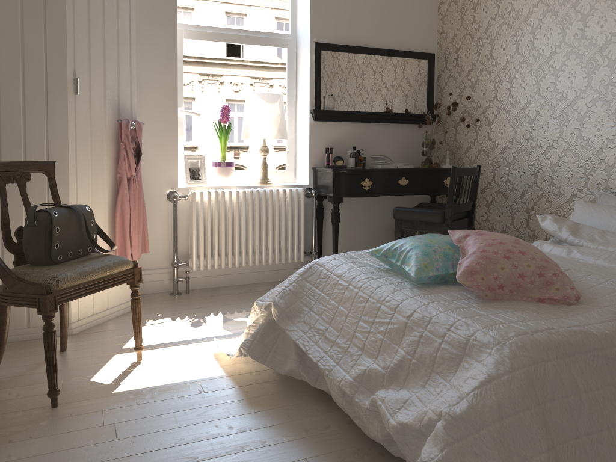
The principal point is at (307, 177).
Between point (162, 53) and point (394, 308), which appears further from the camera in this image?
point (162, 53)

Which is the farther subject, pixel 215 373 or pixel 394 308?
pixel 215 373

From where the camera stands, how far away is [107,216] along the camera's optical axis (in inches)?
116

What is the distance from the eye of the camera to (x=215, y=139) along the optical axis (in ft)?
12.7

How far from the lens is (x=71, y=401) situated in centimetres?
199

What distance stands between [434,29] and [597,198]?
1965 millimetres

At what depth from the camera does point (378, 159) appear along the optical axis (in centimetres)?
397

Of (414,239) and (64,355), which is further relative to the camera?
(64,355)

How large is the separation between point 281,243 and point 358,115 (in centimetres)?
113

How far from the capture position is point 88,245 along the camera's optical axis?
230cm

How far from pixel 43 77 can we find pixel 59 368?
1375mm

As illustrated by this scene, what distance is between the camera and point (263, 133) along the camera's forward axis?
3.69 metres

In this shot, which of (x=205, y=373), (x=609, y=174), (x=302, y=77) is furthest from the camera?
(x=302, y=77)

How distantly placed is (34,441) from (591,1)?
3365mm

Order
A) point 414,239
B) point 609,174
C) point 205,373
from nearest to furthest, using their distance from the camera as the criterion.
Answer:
point 414,239 → point 205,373 → point 609,174

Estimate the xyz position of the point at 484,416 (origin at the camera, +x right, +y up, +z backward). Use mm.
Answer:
(366, -495, -1099)

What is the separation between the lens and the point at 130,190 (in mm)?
3025

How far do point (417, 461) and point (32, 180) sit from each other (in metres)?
2.26

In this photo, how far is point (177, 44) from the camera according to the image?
349 centimetres

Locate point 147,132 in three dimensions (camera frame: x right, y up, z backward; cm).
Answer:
(-104, 30, -344)

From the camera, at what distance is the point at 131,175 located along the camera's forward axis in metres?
3.03

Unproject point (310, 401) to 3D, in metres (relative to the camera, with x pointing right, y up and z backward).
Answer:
(0.01, -0.85, -2.00)

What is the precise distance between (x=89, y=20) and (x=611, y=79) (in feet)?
9.26
